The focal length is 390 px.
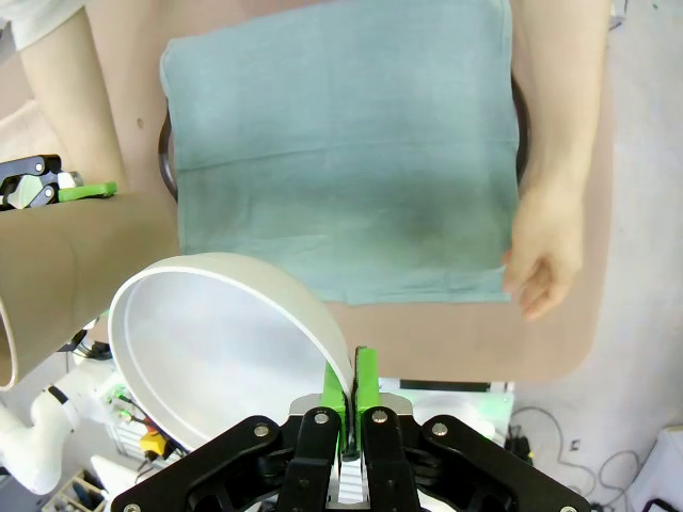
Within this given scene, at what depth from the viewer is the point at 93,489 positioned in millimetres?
2483

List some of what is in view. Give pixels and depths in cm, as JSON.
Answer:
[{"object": "blue mat", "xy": [342, 143], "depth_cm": 40.7}, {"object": "white bowl", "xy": [218, 352], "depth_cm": 17.8}]

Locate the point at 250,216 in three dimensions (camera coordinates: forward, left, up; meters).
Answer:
(0.460, 0.111, 0.059)

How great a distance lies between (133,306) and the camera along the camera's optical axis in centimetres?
15.0

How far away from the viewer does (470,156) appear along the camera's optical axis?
0.380m

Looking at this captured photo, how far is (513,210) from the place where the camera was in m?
0.371

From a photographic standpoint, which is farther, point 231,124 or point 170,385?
point 231,124

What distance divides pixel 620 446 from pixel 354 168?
1.914m

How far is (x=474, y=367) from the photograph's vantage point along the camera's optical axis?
1.499ft

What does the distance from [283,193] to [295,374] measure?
302mm

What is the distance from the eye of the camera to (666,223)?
1.067m

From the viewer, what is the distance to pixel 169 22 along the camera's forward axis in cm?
40.8

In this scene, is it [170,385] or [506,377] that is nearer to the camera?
[170,385]

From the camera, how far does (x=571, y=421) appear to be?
1395 mm

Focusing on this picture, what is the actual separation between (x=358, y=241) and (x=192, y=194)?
0.718ft

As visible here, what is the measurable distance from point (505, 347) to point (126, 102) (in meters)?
0.603

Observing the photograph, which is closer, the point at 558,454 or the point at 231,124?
the point at 231,124

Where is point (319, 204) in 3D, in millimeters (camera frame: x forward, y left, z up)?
(435, 25, 68)
